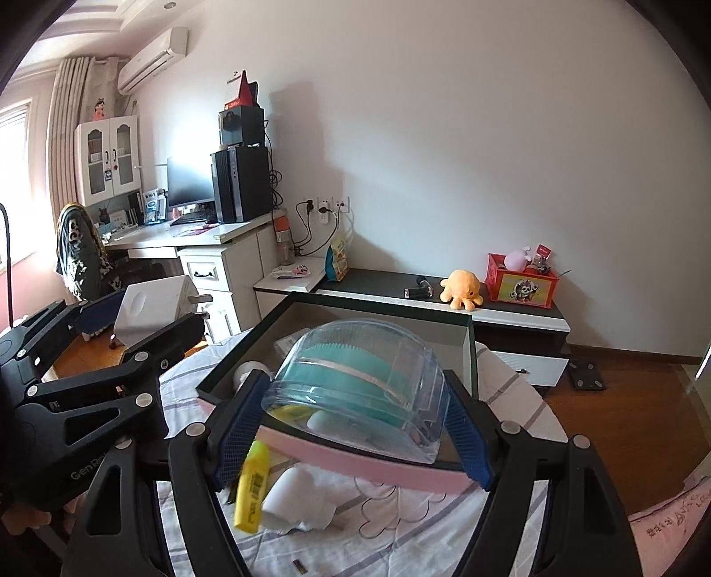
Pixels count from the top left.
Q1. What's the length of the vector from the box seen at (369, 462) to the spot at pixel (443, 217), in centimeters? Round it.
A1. 125 cm

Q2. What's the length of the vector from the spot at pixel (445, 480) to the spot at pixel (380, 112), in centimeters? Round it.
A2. 139 cm

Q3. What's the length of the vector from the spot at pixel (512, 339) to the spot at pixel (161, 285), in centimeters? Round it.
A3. 123 cm

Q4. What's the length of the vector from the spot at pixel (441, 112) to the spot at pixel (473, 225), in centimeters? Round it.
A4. 58 cm

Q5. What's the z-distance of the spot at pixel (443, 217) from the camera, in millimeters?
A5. 1233 mm

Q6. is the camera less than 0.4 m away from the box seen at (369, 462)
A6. Yes

